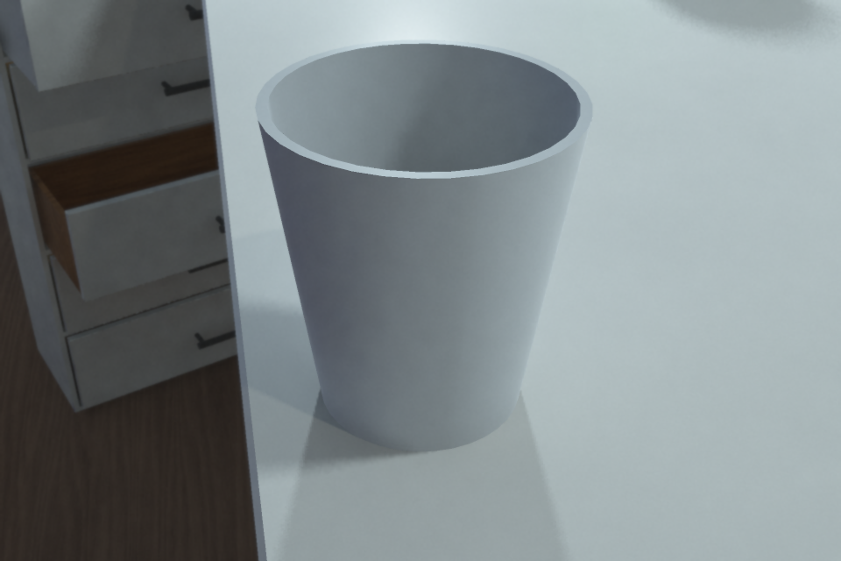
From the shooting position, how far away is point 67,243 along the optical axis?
1364mm

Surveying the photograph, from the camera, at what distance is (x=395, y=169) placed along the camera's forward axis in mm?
310

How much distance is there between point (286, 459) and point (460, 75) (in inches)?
4.60

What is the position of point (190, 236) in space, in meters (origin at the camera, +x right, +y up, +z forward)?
(-0.309, 0.059, 1.417)

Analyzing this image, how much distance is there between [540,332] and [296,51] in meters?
0.26

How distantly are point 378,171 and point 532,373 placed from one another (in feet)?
0.36

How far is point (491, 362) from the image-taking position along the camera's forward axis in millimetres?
273

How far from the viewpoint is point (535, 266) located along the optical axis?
261 millimetres

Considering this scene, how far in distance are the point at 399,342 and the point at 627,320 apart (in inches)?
4.23

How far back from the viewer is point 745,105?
48.4 centimetres

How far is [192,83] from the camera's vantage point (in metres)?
1.44

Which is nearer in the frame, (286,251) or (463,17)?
(286,251)

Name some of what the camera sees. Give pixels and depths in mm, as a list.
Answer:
- cup [422, 245]: 241 mm

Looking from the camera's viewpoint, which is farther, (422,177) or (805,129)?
(805,129)

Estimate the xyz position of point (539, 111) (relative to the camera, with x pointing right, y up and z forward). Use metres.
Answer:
(0.032, 0.046, 0.286)

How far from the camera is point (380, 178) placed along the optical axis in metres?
0.23

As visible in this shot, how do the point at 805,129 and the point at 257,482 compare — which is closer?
the point at 257,482

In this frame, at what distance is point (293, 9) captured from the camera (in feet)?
1.93
